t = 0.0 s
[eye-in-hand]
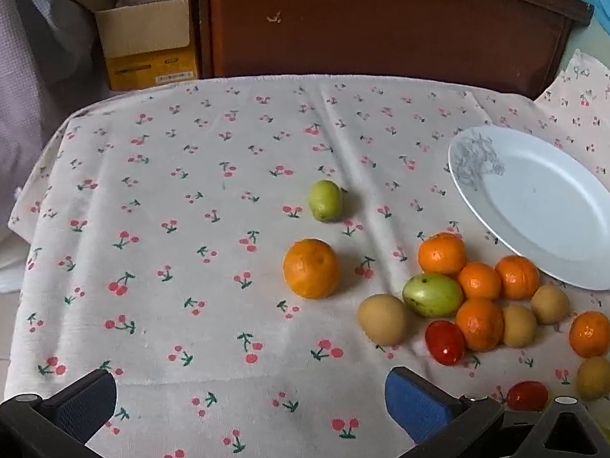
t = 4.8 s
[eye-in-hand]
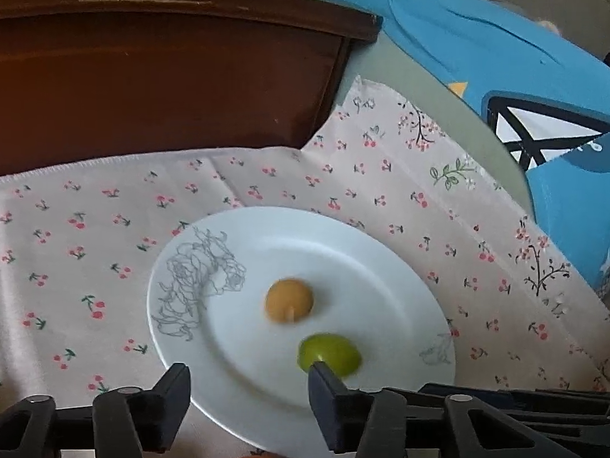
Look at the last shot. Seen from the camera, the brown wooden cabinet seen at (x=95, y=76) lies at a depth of 11.2 inches.
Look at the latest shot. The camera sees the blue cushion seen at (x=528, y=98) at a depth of 10.0 inches.
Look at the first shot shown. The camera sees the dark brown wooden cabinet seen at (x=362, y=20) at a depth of 14.6 inches.
